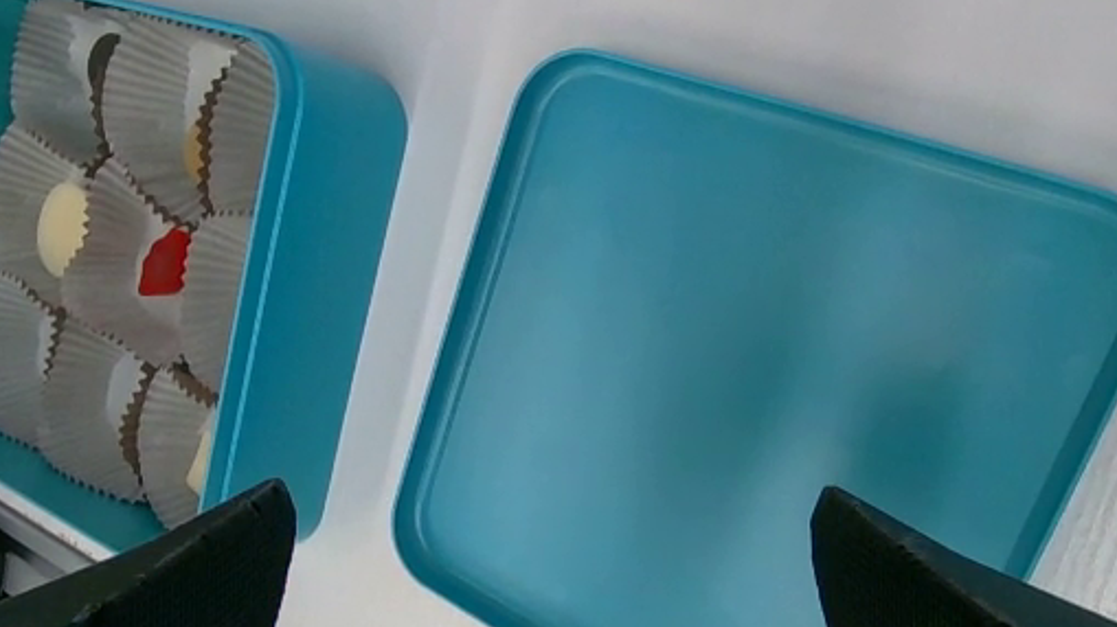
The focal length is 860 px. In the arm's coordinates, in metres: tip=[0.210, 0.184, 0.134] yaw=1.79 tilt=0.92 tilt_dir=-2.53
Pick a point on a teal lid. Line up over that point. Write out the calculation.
Teal lid: pixel (782, 336)
Spot straight below the gripper: (739, 445)
Error right in the picture ≈ 0.013 m
Error up in the picture ≈ 0.032 m
Picture right, in the arm's axes = (cos(yaw), sin(yaw)) = (cos(1.79), sin(1.79)) = (-0.217, 0.976)
Picture up, in the arm's axes = (-sin(yaw), cos(yaw)) = (-0.976, -0.217)
Move = error right × picture right + error up × picture up = 0.013 × (-0.217, 0.976) + 0.032 × (-0.976, -0.217) = (-0.034, 0.006) m
Target = tip + move = (0.210, 0.184) + (-0.034, 0.006) = (0.176, 0.190) m
Length of the move = √((-0.034)² + 0.006²) = 0.035 m
Lined up to begin with (within 0.02 m)? 0.035 ≥ 0.02, so no
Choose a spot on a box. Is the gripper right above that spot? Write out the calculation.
Box: pixel (323, 204)
Spot straight below the gripper: (739, 445)
Error right in the picture ≈ -0.124 m
Error up in the picture ≈ 0.074 m
Picture right, in the arm's axes = (cos(yaw), sin(yaw)) = (cos(1.79), sin(1.79)) = (-0.217, 0.976)
Picture up, in the arm's axes = (-sin(yaw), cos(yaw)) = (-0.976, -0.217)
Move = error right × picture right + error up × picture up = -0.124 × (-0.217, 0.976) + 0.074 × (-0.976, -0.217) = (-0.045, -0.137) m
Target = tip + move = (0.210, 0.184) + (-0.045, -0.137) = (0.165, 0.047) m
Length of the move = √((-0.045)² + (-0.137)²) = 0.144 m
Lined up (within 0.02 m)? 0.144 ≥ 0.02, so no
